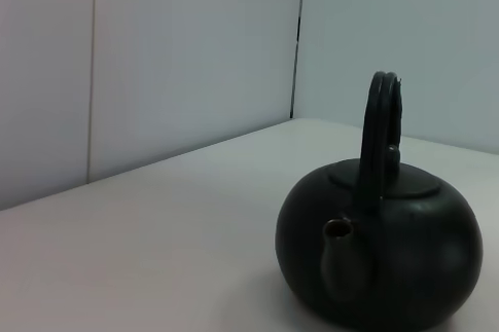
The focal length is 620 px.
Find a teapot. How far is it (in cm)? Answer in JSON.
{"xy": [381, 255], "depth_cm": 34.8}
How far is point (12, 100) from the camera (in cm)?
53.7
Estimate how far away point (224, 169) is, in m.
0.70
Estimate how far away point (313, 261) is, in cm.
36.9
